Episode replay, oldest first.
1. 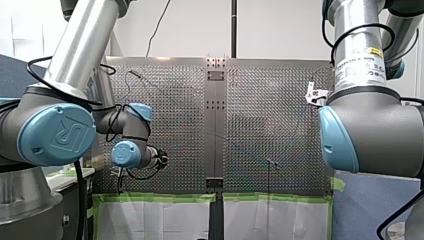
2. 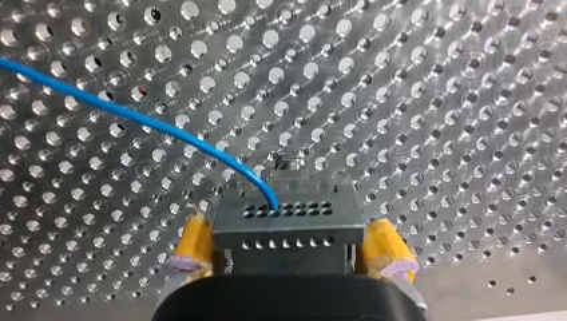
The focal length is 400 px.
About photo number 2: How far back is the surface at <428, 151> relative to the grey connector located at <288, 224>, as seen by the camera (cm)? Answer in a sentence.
The surface at <428, 151> is 14.2 centimetres farther back.

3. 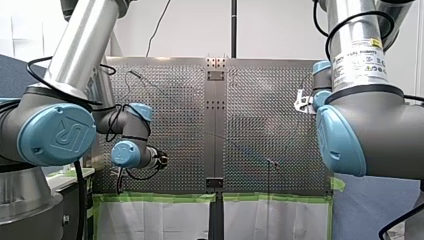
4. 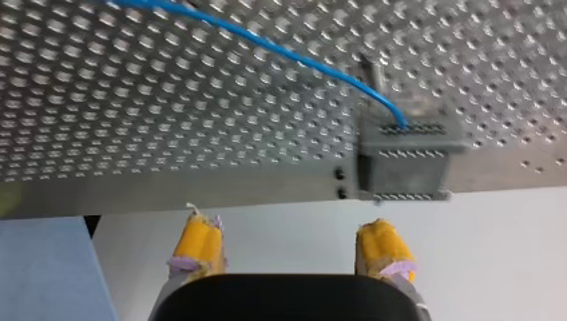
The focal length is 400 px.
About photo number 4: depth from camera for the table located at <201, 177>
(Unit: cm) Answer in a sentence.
I'd estimate 40.4 centimetres.

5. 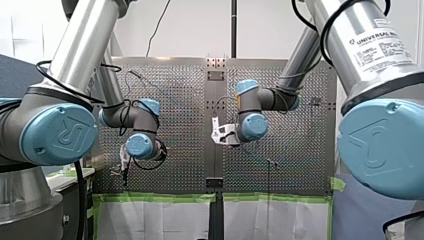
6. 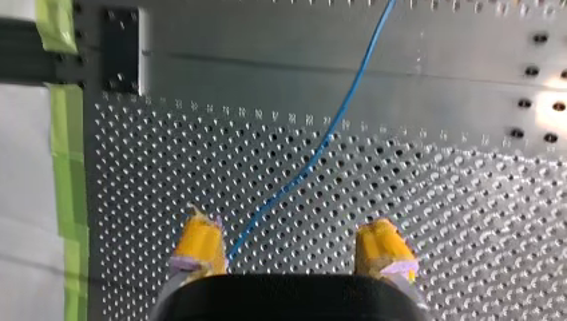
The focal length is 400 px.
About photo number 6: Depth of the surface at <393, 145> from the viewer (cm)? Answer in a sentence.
Its depth is about 42.7 centimetres.

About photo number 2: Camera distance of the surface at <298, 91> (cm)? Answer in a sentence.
The depth is 23.3 centimetres.

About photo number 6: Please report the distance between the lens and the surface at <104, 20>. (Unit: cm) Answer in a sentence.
That's 47.4 centimetres.

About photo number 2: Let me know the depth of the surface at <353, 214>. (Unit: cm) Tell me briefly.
11.3 centimetres.

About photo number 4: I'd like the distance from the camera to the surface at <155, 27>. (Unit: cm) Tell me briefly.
Looks like 28.5 centimetres.

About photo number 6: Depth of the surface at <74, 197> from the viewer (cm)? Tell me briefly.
Approximately 55.1 centimetres.

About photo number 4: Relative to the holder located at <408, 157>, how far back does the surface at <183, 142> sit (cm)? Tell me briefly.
Looks like 18.9 centimetres.

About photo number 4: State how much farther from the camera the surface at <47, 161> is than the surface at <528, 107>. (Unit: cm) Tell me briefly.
By about 7.2 centimetres.

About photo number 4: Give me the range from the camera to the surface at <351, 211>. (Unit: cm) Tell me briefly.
Looks like 75.5 centimetres.

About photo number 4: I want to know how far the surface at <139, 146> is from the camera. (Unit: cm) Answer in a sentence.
I'd say 37.5 centimetres.

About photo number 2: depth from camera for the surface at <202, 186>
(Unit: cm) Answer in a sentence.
I'd estimate 26.3 centimetres.

